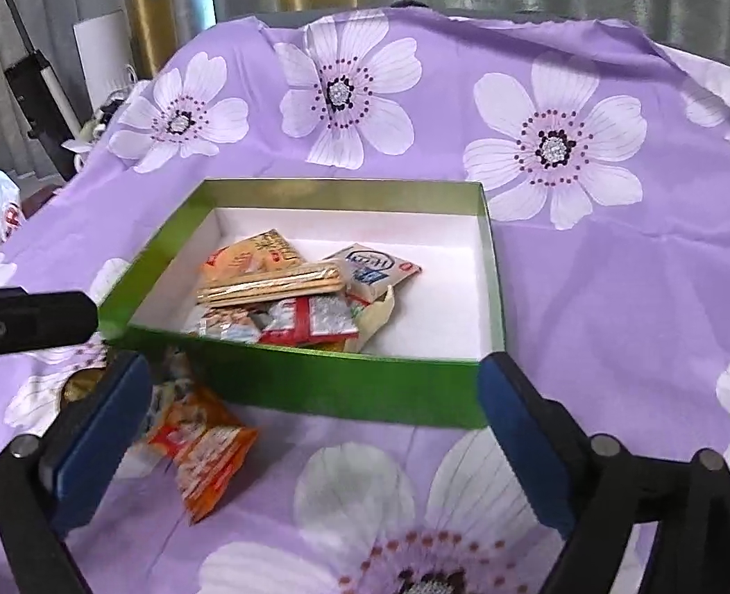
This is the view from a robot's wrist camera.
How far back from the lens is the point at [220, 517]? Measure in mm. Approx. 222 millimetres
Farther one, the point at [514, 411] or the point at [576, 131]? The point at [576, 131]
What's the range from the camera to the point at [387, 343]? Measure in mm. Approx. 326 millimetres
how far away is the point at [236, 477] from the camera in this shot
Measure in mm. Approx. 243 millimetres
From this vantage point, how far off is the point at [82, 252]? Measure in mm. Approx. 414 millimetres
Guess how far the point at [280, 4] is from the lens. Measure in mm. Approx. 896 millimetres
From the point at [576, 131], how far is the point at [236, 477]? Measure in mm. Approx. 507 millimetres
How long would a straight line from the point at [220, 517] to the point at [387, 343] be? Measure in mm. Approx. 175 millimetres
